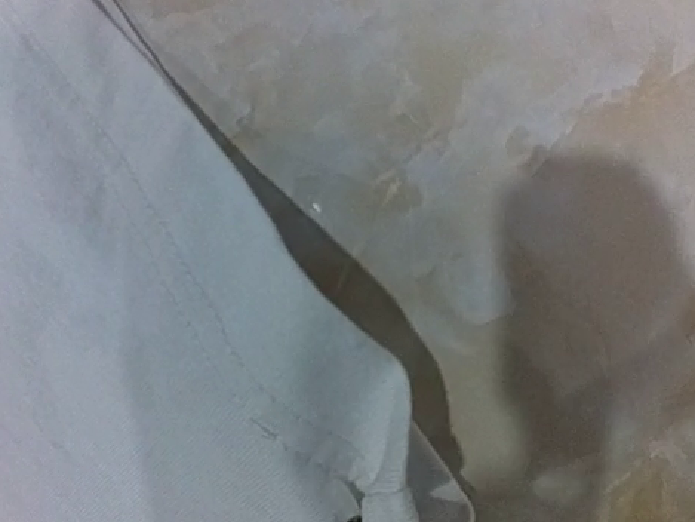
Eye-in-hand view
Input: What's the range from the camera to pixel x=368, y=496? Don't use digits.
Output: ten centimetres
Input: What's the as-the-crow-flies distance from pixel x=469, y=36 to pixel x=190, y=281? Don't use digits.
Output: eight centimetres
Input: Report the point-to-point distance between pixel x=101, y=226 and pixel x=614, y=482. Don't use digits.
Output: thirteen centimetres
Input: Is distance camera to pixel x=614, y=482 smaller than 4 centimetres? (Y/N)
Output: N
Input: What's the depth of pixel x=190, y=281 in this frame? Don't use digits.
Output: eleven centimetres
